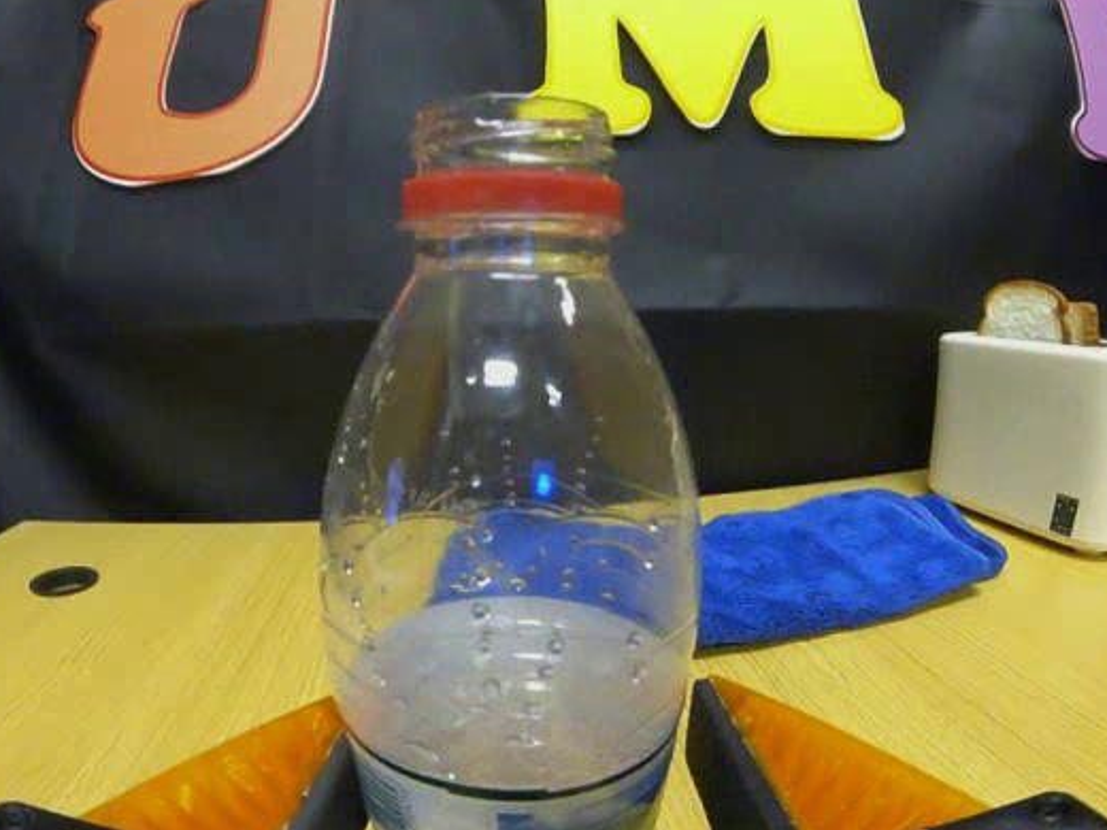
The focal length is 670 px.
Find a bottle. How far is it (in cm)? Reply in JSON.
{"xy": [509, 584], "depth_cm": 9.0}
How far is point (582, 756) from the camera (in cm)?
9.2
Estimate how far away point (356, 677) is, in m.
0.099
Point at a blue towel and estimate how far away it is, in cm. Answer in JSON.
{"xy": [831, 562], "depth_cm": 32.1}
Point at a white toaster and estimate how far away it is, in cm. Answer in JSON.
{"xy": [1056, 424], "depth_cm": 34.5}
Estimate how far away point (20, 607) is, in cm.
30.6
